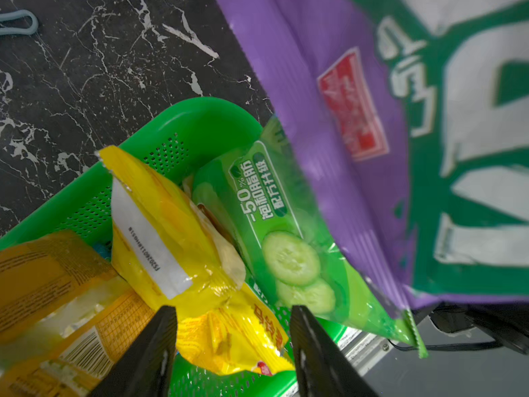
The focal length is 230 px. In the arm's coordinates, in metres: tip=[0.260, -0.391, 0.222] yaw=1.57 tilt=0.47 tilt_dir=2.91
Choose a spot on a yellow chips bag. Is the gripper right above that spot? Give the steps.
Yellow chips bag: at (183, 268)
Where the gripper would land: (231, 293)
Offset right in the picture ≈ -0.024 m
Offset up in the picture ≈ 0.013 m
Picture right, in the arm's axes = (cos(yaw), sin(yaw)) = (cos(1.57), sin(1.57)) = (0.001, 1.000)
Picture up, in the arm's axes = (-sin(yaw), cos(yaw)) = (-1.000, 0.001)
Move = offset right × picture right + offset up × picture up = -0.024 × (0.001, 1.000) + 0.013 × (-1.000, 0.001) = (-0.013, -0.024) m
Goal = tip + move = (0.260, -0.391) + (-0.013, -0.024) = (0.247, -0.415) m
Length of the move = √((-0.013)² + (-0.024)²) = 0.027 m
Lined up (within 0.02 m)? 0.027 ≥ 0.02, so no
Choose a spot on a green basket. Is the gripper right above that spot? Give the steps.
Green basket: at (201, 127)
Where the gripper would land: (231, 293)
Offset right in the picture ≈ -0.019 m
Offset up in the picture ≈ 0.106 m
Picture right, in the arm's axes = (cos(yaw), sin(yaw)) = (cos(1.57), sin(1.57)) = (0.001, 1.000)
Picture up, in the arm's axes = (-sin(yaw), cos(yaw)) = (-1.000, 0.001)
Move = offset right × picture right + offset up × picture up = -0.019 × (0.001, 1.000) + 0.106 × (-1.000, 0.001) = (-0.106, -0.019) m
Goal = tip + move = (0.260, -0.391) + (-0.106, -0.019) = (0.154, -0.410) m
Length of the move = √((-0.106)² + (-0.019)²) = 0.108 m
Lined up (within 0.02 m)? 0.108 ≥ 0.02, so no
